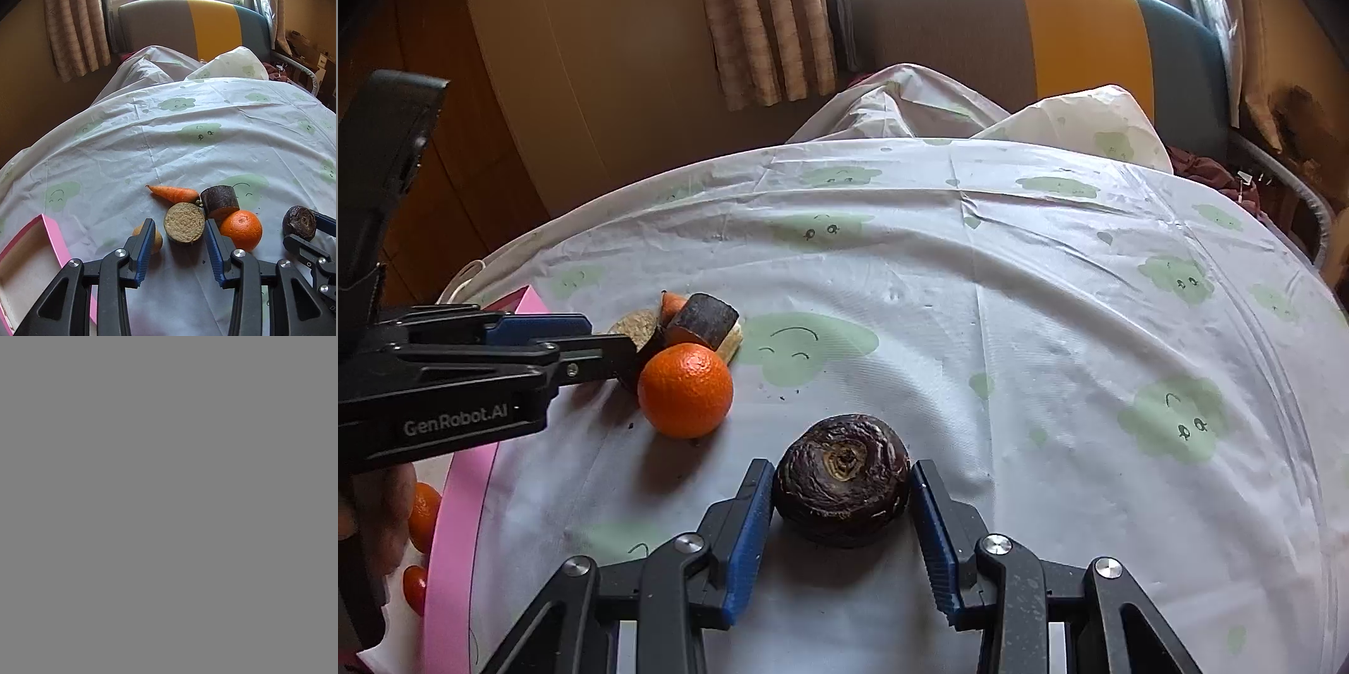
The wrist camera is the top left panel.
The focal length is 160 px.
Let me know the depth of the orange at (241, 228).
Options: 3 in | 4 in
4 in

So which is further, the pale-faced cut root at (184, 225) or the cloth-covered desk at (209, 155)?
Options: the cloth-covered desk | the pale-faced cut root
the cloth-covered desk

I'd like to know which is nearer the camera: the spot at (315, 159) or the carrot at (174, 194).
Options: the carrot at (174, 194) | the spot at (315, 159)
the carrot at (174, 194)

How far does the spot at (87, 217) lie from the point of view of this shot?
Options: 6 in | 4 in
6 in

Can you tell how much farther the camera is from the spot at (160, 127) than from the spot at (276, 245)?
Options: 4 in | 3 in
4 in

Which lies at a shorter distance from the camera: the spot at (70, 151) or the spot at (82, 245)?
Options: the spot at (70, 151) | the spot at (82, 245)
the spot at (82, 245)

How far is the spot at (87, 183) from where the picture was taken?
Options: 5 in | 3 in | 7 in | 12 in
7 in

